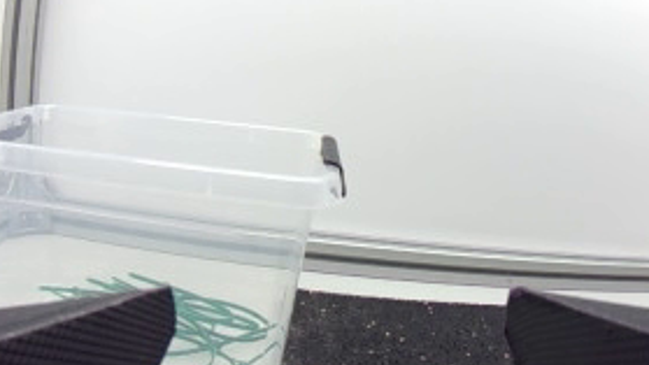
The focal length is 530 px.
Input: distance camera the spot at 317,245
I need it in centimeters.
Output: Approximately 60.7 centimeters
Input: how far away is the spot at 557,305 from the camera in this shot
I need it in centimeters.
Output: Approximately 7.4 centimeters
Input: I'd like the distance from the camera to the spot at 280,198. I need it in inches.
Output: Approximately 11.3 inches
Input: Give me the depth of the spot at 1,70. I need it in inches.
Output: Approximately 21.7 inches
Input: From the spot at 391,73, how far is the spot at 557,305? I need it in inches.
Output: Approximately 21.5 inches
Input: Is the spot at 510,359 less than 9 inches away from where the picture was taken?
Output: No
